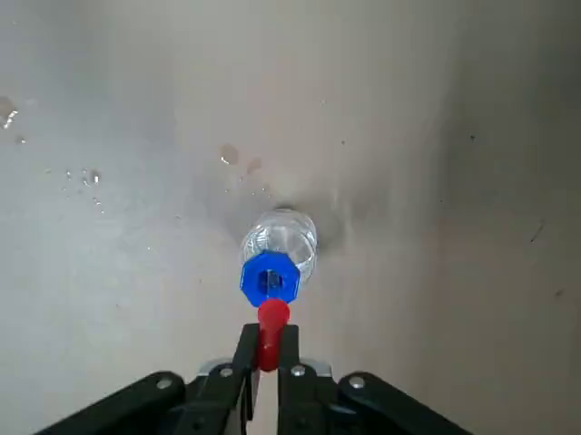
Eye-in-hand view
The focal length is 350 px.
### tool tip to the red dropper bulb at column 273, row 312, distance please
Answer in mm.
13 mm

